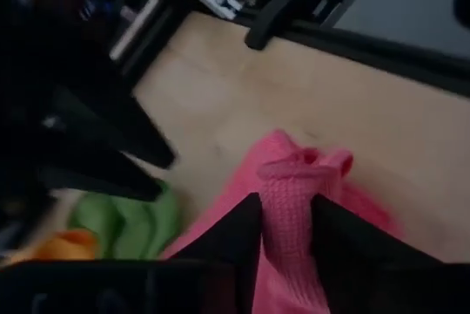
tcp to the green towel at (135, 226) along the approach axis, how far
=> The green towel at (135, 226) is 3.5 in ahead.
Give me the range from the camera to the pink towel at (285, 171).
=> Approximately 4.0 in.
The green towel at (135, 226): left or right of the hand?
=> The answer is left.
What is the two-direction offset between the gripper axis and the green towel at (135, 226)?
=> You'd move 4.3 in to the left and 2.6 in down.
